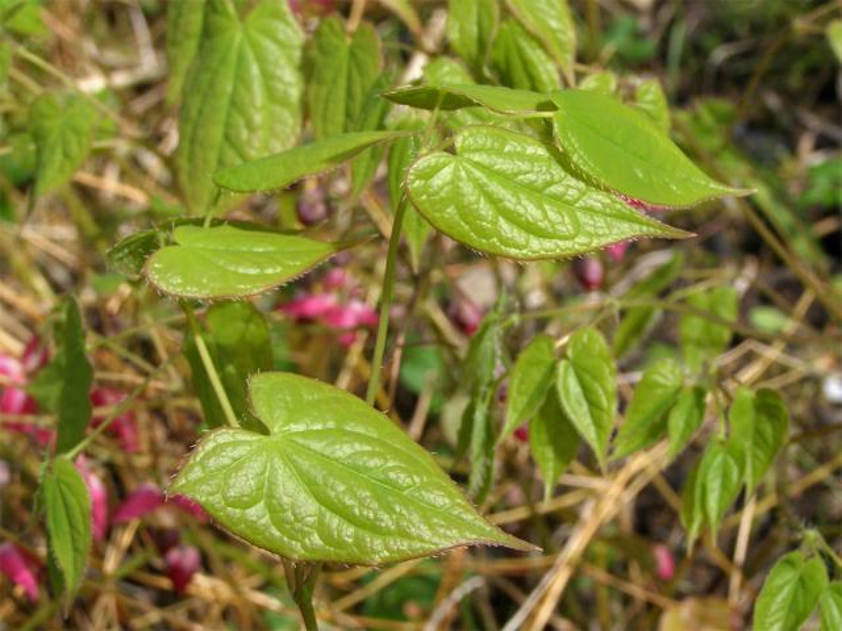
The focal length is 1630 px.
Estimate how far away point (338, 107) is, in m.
0.34
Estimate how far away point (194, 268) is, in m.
0.27
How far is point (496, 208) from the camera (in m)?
0.25
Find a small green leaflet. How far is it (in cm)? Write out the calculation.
Location: (330, 483)
Edges: (199, 446), (530, 546)
Size in pixels = √((530 − 199)² + (546 − 446)²) = 346 px
True size ≈ 5.2 cm
Depth = focal length × true size ÷ size in pixels = 1630 × 5.2 ÷ 346 = 24.5 cm
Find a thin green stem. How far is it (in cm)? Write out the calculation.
Location: (209, 367)
Edges: (183, 303), (234, 426)
Size in pixels = √((234 − 183)² + (426 − 303)²) = 133 px
True size ≈ 2.3 cm
Depth = focal length × true size ÷ size in pixels = 1630 × 2.3 ÷ 133 = 28.2 cm
